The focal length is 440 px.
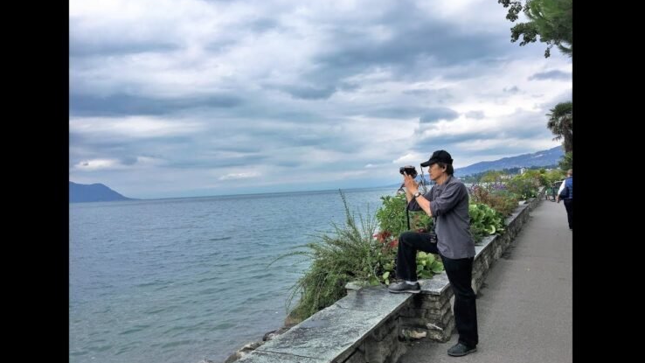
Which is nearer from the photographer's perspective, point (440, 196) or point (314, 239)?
point (440, 196)

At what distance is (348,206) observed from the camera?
635 cm

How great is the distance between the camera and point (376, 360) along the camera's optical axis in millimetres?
3909

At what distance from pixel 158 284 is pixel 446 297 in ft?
42.0

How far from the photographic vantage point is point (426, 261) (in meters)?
5.66

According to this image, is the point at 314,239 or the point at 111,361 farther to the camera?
the point at 111,361

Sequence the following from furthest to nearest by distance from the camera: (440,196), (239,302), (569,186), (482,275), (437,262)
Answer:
(569,186) → (239,302) → (482,275) → (437,262) → (440,196)

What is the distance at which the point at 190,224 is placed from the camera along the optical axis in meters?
49.0

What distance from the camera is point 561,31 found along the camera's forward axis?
8.81m

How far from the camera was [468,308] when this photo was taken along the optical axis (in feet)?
14.1

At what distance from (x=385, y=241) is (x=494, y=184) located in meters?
13.3

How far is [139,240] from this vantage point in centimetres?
3533

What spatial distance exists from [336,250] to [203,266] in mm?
12566

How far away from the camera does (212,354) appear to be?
288 inches

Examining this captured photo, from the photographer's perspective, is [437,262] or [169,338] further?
[169,338]

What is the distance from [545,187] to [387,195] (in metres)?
27.2

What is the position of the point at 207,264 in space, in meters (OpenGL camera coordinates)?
(-4.58, -3.31, -17.37)

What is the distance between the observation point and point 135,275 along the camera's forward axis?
1801 centimetres

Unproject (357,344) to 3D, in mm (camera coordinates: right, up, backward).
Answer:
(272, -1248, -3353)

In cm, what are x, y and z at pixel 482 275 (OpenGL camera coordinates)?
(270, -159, -735)

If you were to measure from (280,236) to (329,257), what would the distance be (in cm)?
2026

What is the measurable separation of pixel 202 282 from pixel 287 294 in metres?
4.57

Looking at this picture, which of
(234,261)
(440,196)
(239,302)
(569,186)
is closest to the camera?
(440,196)
